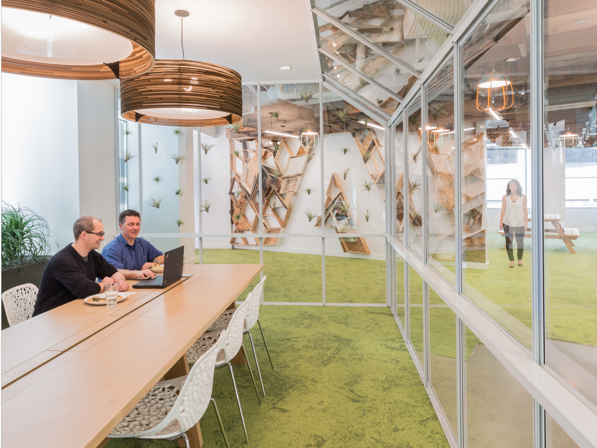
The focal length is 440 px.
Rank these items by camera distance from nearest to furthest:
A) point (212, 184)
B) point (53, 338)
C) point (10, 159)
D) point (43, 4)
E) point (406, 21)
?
point (43, 4) < point (53, 338) < point (406, 21) < point (10, 159) < point (212, 184)

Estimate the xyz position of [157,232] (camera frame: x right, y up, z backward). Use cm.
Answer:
(-193, -11, -603)

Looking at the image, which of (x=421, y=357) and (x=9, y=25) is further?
(x=421, y=357)

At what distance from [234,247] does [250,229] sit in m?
0.34

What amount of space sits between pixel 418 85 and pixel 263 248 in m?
3.17

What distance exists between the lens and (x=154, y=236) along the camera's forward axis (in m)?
6.00

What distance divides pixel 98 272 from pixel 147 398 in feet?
5.25

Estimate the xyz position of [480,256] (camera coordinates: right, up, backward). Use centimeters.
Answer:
(90, -16, -216)

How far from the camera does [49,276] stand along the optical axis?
311cm

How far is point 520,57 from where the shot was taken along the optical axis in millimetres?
1670

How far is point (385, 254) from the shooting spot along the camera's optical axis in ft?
18.9

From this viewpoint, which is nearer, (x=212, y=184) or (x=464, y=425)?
(x=464, y=425)

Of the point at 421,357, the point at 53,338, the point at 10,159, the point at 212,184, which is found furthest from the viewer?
the point at 212,184

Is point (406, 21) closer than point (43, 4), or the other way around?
point (43, 4)

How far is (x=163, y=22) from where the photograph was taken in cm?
385

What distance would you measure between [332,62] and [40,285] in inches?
141

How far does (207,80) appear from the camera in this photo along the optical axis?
2.99 m

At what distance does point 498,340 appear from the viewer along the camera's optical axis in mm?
1808

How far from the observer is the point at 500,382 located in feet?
6.18

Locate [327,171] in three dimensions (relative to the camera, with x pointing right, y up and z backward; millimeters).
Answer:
(386, 690, -5820)

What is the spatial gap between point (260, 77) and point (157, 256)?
2.72 m

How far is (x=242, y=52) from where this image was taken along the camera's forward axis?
4.74 metres

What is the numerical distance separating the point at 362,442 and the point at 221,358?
1021 mm
